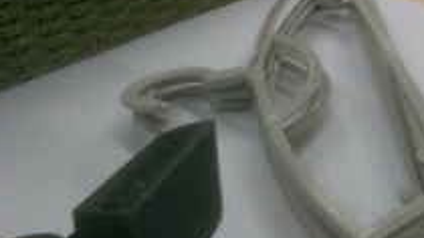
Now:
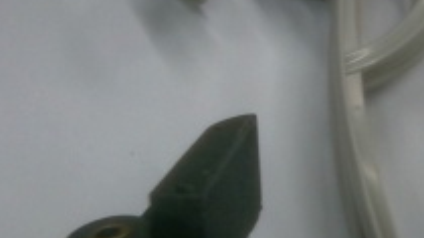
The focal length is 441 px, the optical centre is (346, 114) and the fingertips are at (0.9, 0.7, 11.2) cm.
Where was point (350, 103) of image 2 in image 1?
[279, 142]
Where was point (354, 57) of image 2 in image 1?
[274, 118]
